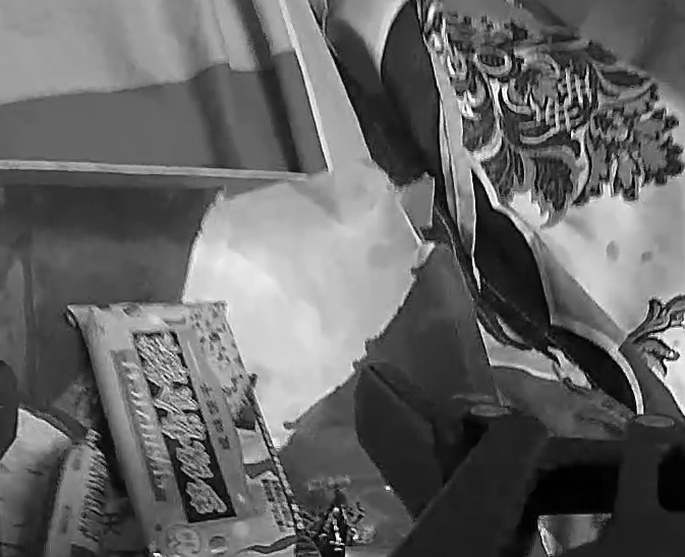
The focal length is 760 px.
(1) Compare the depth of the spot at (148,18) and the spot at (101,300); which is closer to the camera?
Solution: the spot at (101,300)
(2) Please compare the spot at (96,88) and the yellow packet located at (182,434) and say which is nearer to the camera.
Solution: the yellow packet located at (182,434)
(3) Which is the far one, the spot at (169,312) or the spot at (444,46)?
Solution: the spot at (444,46)
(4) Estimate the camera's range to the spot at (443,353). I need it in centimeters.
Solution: ~28.0 centimetres
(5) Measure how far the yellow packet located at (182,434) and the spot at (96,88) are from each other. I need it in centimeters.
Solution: ~15.5 centimetres
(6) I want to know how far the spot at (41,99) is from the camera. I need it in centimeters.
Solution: ~28.2 centimetres
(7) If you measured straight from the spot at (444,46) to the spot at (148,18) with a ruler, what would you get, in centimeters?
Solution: ~16.7 centimetres
